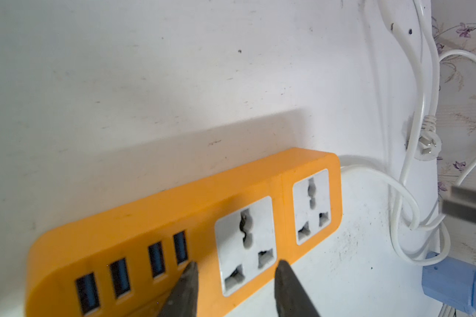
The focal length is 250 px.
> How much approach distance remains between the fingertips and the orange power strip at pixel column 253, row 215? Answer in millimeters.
24mm along the approach axis.
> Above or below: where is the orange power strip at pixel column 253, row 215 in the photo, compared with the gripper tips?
In the photo, the orange power strip at pixel column 253, row 215 is above the gripper tips.
